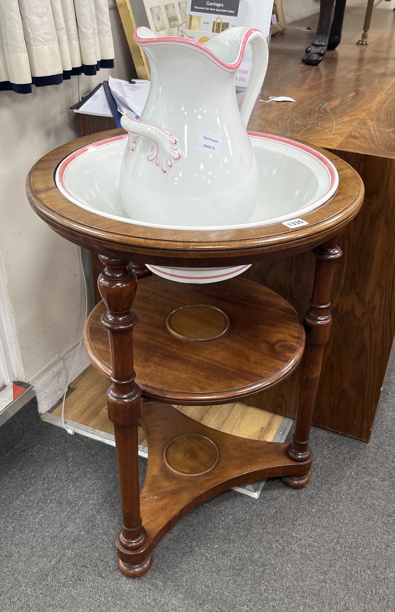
larger physical object the white paper tag at pixel <279, 99> or the recessed circular ring on shelf at pixel <198, 323>: The recessed circular ring on shelf
larger physical object the mahogany washstand or the ceramic jug: The mahogany washstand
the ceramic jug - width: 0.7ft
